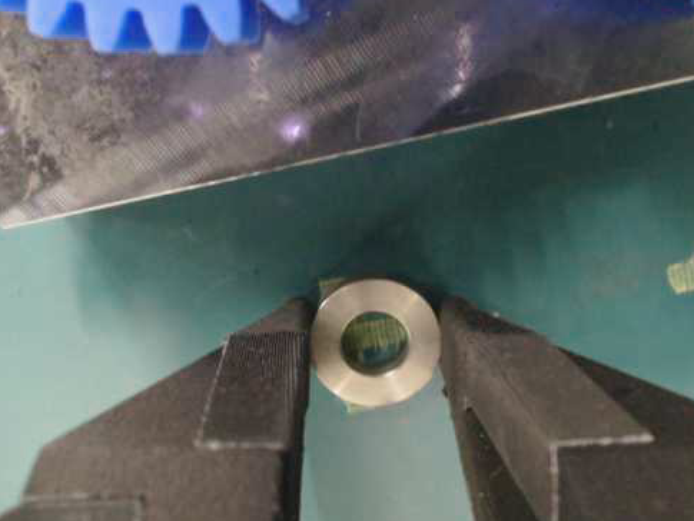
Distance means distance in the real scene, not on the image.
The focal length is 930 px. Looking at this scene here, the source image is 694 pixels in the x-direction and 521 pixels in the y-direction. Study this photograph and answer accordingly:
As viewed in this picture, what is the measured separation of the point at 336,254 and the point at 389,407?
3.1 centimetres

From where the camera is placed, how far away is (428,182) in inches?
6.48

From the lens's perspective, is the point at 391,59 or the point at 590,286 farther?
the point at 590,286

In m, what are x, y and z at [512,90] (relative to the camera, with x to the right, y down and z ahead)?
(0.024, -0.025, 0.138)

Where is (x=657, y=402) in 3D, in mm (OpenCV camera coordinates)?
(35, 16, 105)

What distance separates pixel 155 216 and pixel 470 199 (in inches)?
2.22

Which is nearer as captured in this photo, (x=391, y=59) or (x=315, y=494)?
(x=391, y=59)

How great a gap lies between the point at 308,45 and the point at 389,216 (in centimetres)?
4.0

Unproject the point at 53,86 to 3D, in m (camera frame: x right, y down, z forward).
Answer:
(-0.044, -0.026, 0.138)

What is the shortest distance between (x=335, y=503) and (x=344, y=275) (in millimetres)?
46

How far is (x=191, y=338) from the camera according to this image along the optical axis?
0.17 meters

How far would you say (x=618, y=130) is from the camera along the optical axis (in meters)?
0.16

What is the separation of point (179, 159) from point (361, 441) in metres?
0.07

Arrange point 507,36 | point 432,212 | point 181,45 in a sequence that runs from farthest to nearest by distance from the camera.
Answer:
point 432,212, point 507,36, point 181,45

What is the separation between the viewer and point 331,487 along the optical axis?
17.9 cm

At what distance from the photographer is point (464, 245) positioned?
6.58 inches

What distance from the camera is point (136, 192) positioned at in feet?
0.47

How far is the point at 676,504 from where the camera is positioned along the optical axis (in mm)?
82

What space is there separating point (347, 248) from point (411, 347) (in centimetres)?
2.2

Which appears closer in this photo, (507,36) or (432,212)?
(507,36)

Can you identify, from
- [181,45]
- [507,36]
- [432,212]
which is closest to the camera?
[181,45]

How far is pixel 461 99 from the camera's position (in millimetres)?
138

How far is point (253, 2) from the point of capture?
0.10m
